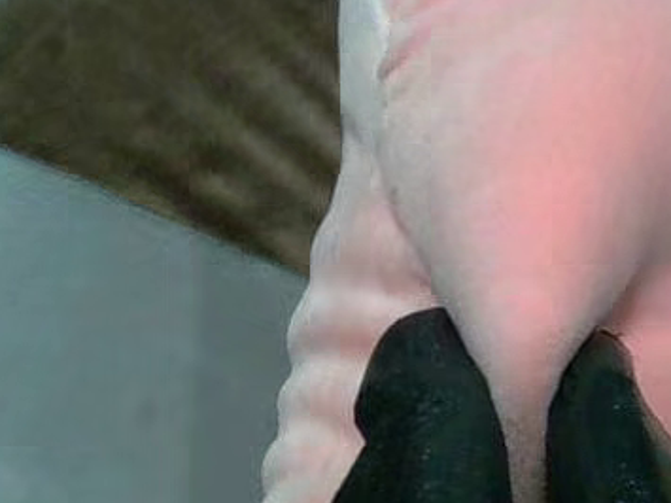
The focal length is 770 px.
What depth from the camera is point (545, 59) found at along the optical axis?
9.1 cm

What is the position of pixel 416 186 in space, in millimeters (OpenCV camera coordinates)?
(10, -8, 92)

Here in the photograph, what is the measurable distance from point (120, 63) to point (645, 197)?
398 mm

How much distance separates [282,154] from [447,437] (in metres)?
0.400

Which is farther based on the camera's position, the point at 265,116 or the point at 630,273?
the point at 265,116

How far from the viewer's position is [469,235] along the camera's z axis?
80mm

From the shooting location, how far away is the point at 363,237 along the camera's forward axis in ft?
0.391

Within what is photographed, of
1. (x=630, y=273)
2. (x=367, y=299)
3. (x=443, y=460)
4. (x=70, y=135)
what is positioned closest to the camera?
(x=443, y=460)

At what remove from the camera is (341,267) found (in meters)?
0.134

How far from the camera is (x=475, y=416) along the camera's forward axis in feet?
0.219

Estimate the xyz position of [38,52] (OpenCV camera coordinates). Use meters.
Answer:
(-0.157, -0.106, 0.445)

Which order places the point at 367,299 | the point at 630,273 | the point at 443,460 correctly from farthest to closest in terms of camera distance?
the point at 367,299
the point at 630,273
the point at 443,460

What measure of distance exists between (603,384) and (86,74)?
41.7cm

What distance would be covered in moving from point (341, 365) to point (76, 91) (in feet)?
1.164

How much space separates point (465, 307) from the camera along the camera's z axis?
0.077 m

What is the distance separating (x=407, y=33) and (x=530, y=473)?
6.7 cm

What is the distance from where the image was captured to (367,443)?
0.070 m

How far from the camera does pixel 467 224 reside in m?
0.081

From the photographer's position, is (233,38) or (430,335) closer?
(430,335)

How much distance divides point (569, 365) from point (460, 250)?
0.057 feet

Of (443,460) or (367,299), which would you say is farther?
(367,299)

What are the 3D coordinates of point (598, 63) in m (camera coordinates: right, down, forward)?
(0.031, -0.022, 0.091)

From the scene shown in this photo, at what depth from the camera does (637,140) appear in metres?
0.086
